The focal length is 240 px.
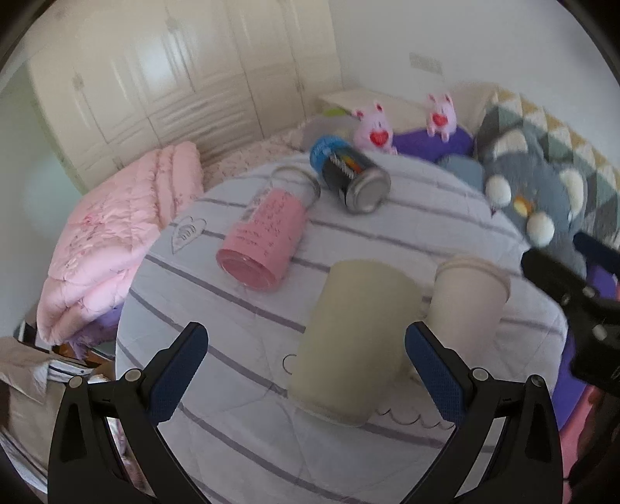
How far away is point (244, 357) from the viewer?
205 mm

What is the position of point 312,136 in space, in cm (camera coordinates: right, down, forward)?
(4.1, -62.7, 114.8)

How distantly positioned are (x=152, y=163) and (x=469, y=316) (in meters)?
1.400

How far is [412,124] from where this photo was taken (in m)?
0.967

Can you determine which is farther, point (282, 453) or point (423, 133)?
point (423, 133)

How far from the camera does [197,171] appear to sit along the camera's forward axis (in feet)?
3.354

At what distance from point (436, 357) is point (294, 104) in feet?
6.800

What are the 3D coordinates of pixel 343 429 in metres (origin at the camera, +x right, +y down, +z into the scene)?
(0.031, 0.139, 0.152)

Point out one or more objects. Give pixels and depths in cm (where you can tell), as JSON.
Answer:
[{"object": "pink quilt", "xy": [116, 248], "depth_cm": 62.3}, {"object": "round striped table", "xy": [233, 438], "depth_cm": 15.6}, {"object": "pale green cup", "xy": [353, 341], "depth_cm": 13.9}, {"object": "pink glass jar", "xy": [264, 240]}, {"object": "dark drink can", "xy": [353, 175], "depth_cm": 25.4}]

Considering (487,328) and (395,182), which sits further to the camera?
(395,182)

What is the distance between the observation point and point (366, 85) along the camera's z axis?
1431 mm

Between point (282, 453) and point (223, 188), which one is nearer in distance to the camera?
point (282, 453)

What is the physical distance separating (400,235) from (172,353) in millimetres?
254

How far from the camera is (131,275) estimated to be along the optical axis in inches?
25.87

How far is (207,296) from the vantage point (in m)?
0.254

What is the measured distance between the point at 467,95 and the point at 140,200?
5.142ft

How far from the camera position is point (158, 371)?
65mm

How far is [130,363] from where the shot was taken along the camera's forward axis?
0.210m
